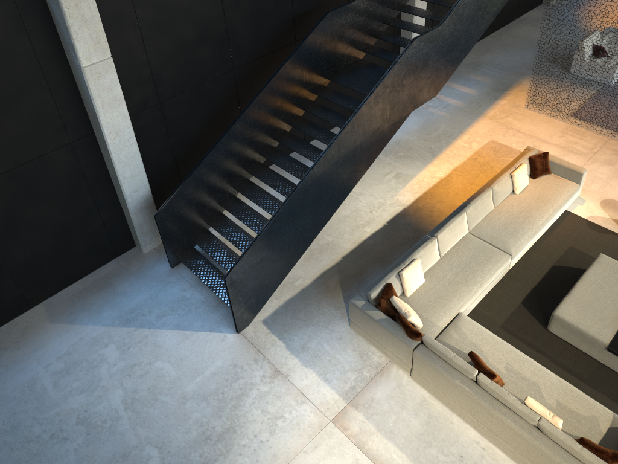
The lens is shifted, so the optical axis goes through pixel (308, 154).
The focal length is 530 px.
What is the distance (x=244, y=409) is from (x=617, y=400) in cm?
438

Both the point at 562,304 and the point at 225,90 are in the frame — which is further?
the point at 225,90

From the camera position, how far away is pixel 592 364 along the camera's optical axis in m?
6.56

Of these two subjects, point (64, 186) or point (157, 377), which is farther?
point (64, 186)

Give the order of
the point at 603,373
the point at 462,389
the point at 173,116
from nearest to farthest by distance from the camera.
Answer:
the point at 462,389 < the point at 603,373 < the point at 173,116

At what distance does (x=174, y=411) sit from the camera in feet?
21.2

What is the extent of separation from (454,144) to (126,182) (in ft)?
20.5

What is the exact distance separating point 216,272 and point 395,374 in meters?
2.99

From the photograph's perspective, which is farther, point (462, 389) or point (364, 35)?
point (364, 35)

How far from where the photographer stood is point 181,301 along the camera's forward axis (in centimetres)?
782

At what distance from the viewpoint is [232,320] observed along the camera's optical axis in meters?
7.47

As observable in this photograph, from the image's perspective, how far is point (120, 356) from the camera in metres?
7.13

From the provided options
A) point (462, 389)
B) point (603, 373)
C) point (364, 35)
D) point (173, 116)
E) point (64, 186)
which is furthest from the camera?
point (364, 35)

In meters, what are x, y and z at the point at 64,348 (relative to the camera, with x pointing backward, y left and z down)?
(-7.28, 3.36, 2.67)

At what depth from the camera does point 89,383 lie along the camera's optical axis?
22.4 ft

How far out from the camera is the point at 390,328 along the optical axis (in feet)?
21.3

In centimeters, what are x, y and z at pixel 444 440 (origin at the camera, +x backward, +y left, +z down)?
(-596, -152, 321)

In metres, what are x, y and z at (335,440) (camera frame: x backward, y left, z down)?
(-6.04, -0.31, 3.25)

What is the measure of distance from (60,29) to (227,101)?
305 centimetres

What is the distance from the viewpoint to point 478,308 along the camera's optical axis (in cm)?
734

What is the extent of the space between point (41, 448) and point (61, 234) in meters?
2.80

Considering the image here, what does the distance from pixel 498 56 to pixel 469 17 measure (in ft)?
18.7

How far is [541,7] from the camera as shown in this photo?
1588 cm
